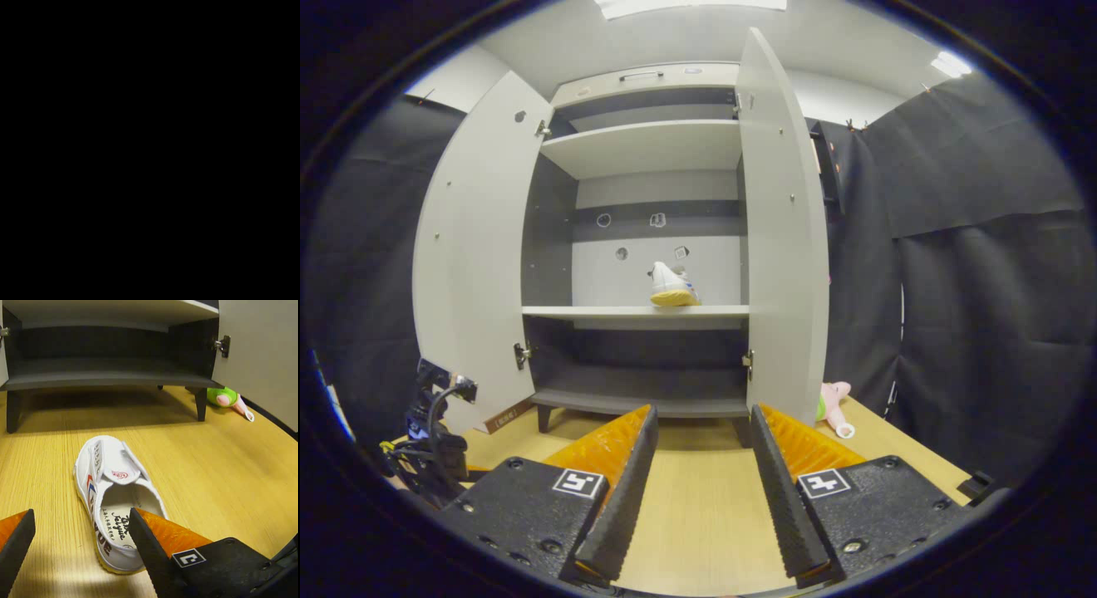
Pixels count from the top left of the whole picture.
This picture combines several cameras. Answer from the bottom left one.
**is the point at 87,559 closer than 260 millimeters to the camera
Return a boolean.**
True

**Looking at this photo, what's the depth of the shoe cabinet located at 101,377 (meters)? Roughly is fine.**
0.29

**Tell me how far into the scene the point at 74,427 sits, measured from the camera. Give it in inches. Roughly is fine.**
14

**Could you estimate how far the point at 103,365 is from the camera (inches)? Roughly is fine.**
15

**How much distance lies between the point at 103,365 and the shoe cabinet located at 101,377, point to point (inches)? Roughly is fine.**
5

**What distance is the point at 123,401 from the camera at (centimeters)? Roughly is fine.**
49

